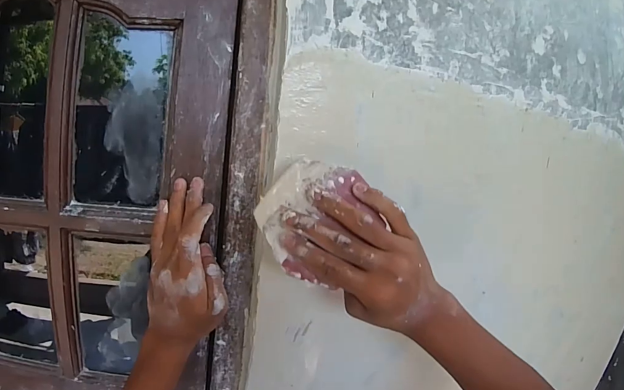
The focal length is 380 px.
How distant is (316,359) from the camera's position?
1.351ft

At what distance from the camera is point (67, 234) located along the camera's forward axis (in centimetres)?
34.8

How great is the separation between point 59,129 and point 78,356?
28.6 cm

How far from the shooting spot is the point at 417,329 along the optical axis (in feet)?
1.040

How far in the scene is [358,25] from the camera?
0.350 metres

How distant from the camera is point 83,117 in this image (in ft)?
1.122

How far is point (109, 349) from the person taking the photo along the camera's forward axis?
1.296 ft

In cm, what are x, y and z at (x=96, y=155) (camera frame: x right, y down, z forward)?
(-22.5, -4.5, 35.3)

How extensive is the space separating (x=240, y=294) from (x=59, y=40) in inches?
13.51

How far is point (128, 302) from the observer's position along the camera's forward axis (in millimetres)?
390

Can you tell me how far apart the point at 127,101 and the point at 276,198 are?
7.47 inches

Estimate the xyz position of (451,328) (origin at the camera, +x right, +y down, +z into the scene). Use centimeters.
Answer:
(13.4, 11.8, 31.9)

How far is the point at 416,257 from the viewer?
0.307 m

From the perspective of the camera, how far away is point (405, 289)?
29.3cm

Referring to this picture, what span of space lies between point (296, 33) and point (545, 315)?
55.5 cm

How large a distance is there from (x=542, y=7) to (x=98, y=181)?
616 millimetres

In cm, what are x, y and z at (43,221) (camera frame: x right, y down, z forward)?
(-29.0, 2.8, 33.8)

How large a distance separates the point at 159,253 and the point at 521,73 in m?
0.483
